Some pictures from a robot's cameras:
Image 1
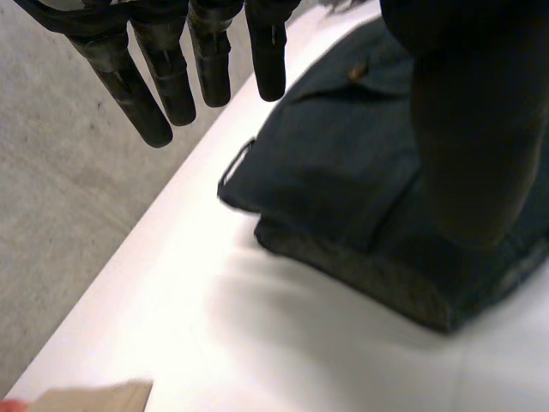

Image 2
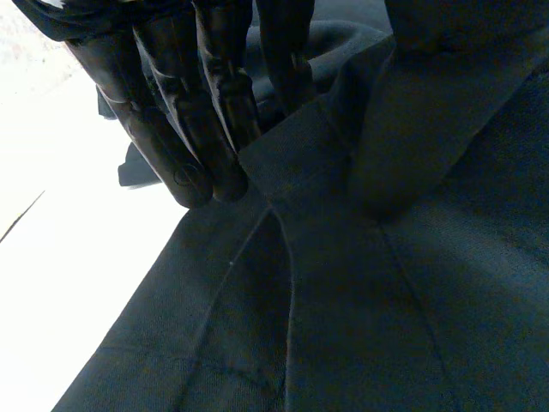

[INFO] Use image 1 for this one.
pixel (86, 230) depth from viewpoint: 0.537 m
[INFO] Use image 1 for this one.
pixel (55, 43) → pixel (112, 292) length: 0.388 m
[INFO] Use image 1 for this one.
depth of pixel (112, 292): 0.450 m
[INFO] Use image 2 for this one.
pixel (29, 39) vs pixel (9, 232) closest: Pixel (9, 232)
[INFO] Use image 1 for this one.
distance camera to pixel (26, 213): 0.485 m
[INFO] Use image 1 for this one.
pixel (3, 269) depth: 0.466 m
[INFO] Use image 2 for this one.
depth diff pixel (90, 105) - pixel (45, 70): -0.135 m
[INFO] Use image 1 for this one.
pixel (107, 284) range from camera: 0.486 m
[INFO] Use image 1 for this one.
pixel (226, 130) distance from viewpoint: 0.613 m
